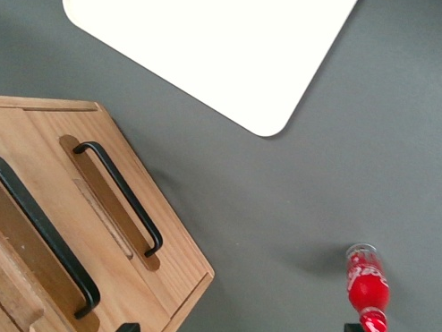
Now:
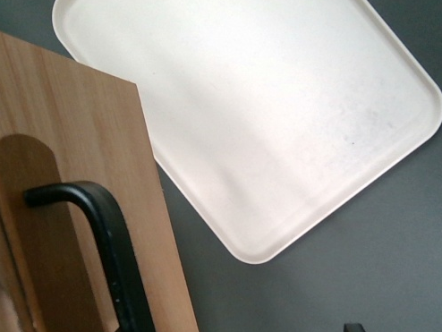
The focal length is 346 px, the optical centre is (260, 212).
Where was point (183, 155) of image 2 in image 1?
[194, 74]
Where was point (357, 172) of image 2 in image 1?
[324, 33]
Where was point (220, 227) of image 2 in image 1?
[239, 119]
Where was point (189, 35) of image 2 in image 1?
out of view
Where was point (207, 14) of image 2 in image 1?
out of view
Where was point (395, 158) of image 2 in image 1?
[347, 12]
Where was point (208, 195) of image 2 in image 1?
[222, 98]
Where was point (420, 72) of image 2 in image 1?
out of view
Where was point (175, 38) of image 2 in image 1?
out of view
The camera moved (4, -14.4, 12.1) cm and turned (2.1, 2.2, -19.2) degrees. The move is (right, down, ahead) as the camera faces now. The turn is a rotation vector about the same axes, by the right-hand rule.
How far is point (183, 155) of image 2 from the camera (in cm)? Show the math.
Match in image 1: (194, 74)
Lens distortion: small
With the camera's turn undone = (194, 74) rotated by (-2.1, -2.2, 19.2) degrees = (228, 72)
Shift in y = 72 - 155 = -83 px
Pixels from centre = 72 - 212 = -140 px
Depth = (focal length * move down - pixels from centre * move ahead) / shift = (346 * (-14.4) - (-140) * 12.1) / (-83) = (-4982.4 - (-1694)) / (-83) = -3288.4 / (-83) = 39.6 cm
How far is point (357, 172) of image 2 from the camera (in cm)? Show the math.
Match in image 1: (324, 33)
Lens distortion: small
With the camera's turn undone = (324, 33) rotated by (-2.1, -2.2, 19.2) degrees = (361, 78)
Shift in y = 78 - 172 = -94 px
Pixels from centre = 78 - 212 = -134 px
Depth = (focal length * move down - pixels from centre * move ahead) / shift = (346 * (-14.4) - (-134) * 12.1) / (-94) = (-4982.4 - (-1621.4)) / (-94) = -3361 / (-94) = 35.8 cm
